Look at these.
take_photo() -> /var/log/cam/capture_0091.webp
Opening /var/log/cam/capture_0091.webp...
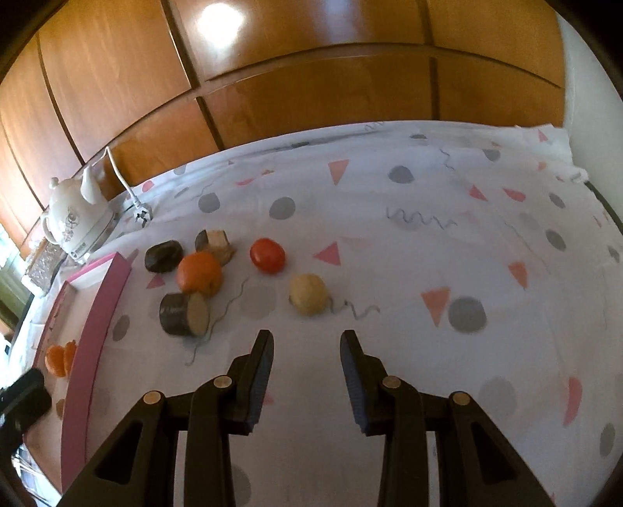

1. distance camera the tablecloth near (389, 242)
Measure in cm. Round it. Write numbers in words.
nineteen centimetres
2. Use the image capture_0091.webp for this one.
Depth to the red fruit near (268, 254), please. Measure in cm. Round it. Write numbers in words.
nineteen centimetres
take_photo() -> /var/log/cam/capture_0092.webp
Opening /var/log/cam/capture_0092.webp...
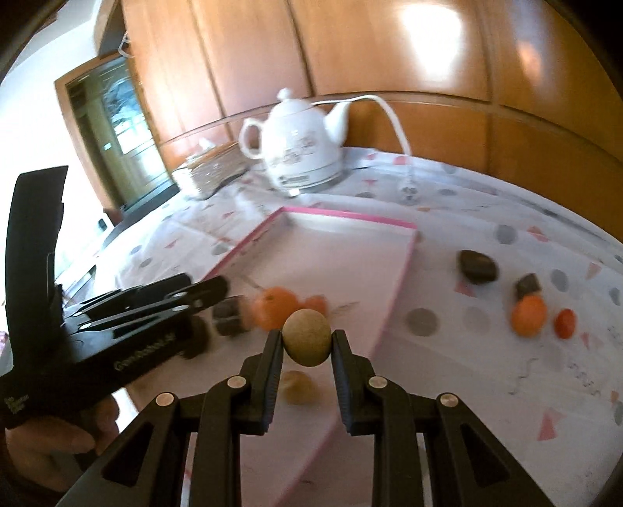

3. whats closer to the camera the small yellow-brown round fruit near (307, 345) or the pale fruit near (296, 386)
the small yellow-brown round fruit
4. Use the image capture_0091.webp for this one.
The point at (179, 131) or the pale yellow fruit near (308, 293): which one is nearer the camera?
the pale yellow fruit near (308, 293)
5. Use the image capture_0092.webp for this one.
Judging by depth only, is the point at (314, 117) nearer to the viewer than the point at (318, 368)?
no
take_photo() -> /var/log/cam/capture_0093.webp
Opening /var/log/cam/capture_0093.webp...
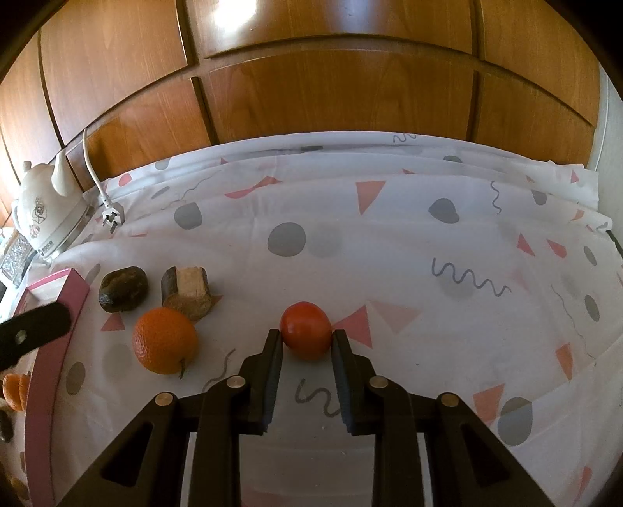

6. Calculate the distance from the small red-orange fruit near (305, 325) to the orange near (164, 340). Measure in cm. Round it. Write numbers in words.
seven centimetres
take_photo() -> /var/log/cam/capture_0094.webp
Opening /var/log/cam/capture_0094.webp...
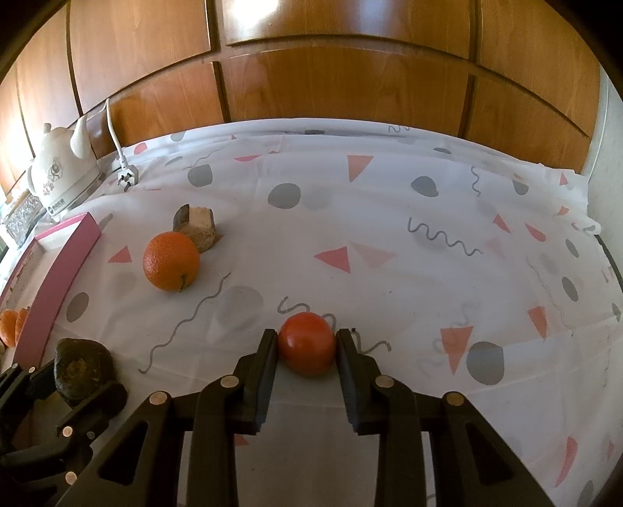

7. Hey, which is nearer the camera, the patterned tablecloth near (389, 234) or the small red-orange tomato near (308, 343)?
the small red-orange tomato
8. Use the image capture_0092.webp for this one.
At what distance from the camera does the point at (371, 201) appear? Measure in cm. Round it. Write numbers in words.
thirty-one centimetres
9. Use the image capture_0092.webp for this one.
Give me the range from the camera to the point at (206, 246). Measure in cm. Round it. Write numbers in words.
thirty-six centimetres
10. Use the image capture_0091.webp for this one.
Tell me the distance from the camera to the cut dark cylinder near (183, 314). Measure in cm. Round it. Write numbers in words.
fifteen centimetres
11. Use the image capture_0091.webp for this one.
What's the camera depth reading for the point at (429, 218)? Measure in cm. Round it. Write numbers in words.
twenty centimetres
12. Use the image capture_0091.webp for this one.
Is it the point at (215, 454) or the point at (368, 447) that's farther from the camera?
the point at (368, 447)
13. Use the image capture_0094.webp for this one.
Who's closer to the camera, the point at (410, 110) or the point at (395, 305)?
the point at (395, 305)
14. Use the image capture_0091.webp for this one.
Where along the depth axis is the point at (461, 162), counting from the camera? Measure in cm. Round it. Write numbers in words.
twenty-two centimetres
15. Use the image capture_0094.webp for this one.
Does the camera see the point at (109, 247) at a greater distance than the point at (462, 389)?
yes
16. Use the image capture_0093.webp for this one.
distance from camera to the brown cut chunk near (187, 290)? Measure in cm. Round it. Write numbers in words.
thirteen centimetres
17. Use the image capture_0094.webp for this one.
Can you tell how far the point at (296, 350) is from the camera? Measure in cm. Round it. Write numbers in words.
ten centimetres
